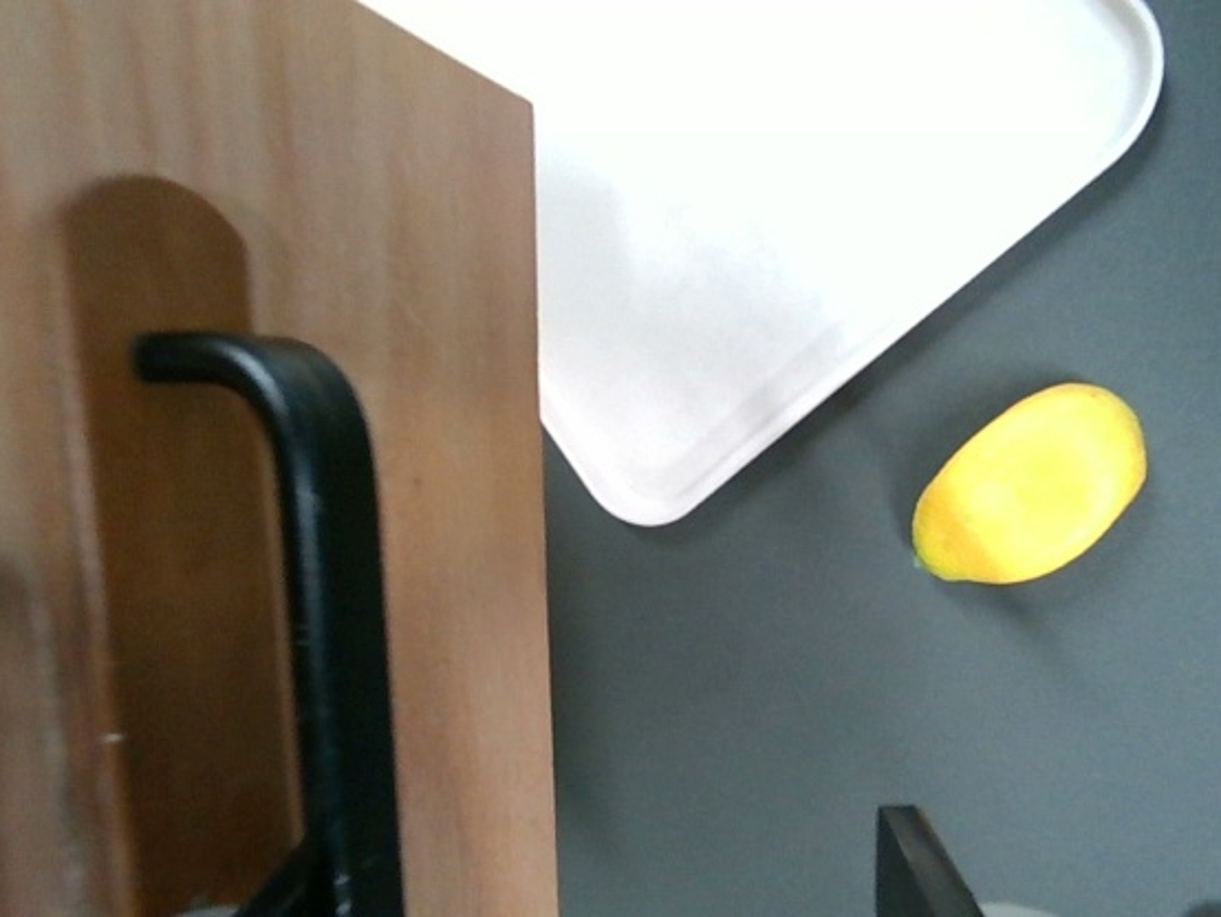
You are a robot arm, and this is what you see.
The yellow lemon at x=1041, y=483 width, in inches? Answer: 2.0
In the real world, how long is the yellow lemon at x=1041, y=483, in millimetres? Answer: 82
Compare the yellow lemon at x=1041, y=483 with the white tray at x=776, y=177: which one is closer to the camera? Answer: yellow lemon
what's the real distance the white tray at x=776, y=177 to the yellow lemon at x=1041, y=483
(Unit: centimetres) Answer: 16.0
